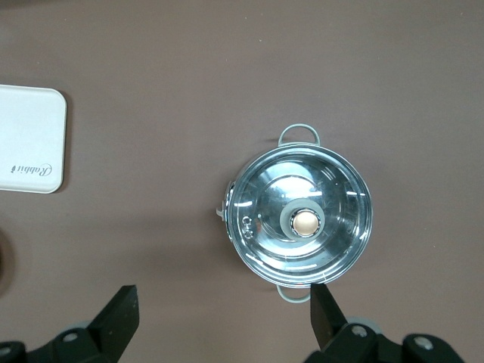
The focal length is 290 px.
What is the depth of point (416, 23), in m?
0.59
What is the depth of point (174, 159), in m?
0.61
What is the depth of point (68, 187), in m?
0.62
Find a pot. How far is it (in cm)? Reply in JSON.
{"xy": [302, 220], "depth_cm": 43.5}
